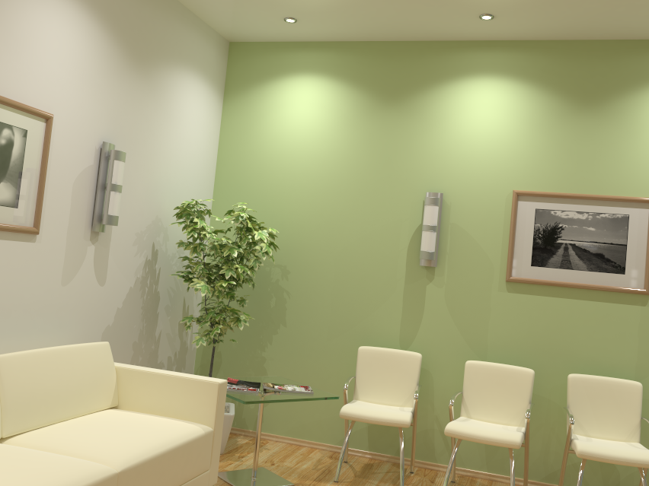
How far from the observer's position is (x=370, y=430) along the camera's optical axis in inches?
210

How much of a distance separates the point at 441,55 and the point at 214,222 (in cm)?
236

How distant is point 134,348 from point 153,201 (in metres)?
1.08

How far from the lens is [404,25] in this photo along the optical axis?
5116mm

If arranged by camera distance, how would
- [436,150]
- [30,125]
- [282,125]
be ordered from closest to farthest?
[30,125]
[436,150]
[282,125]

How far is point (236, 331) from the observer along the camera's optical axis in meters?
5.73

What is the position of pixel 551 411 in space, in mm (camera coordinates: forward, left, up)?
(4952, -1663, -1230)

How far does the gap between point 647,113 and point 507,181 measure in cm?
110

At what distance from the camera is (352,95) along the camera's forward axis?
556 cm

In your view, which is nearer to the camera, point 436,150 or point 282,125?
point 436,150

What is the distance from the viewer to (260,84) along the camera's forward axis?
5.81m

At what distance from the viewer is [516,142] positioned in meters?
5.14

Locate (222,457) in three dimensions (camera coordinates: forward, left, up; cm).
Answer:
(497, 75, -157)

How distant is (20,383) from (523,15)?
3.93 m

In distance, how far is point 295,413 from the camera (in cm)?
553

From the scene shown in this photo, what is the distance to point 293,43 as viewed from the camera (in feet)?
18.9

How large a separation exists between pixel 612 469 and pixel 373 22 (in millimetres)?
3707

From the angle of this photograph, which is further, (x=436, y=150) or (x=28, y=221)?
(x=436, y=150)

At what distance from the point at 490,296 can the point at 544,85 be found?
5.44 feet

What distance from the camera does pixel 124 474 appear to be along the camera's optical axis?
303cm

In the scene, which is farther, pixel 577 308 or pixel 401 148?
pixel 401 148

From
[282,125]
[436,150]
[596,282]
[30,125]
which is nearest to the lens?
[30,125]

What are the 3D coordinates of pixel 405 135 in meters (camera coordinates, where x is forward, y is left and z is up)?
(5.40, -0.65, 0.86)
